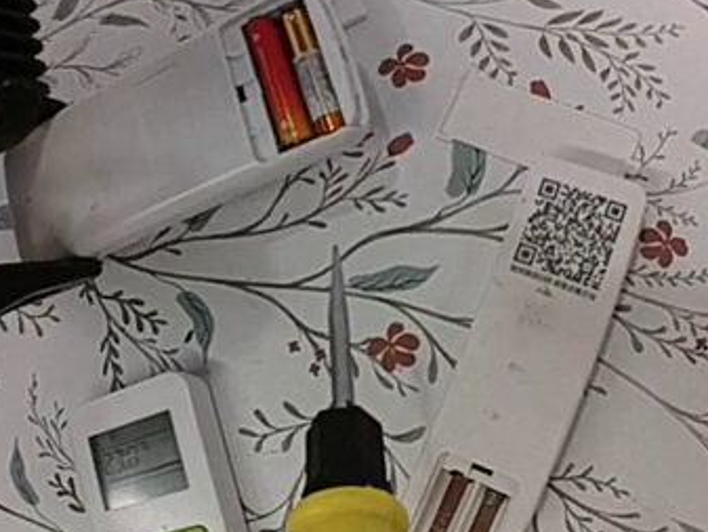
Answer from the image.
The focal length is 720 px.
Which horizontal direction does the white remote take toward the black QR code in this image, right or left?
Right
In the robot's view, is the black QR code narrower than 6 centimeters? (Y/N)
Y
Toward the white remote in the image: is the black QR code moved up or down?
Down
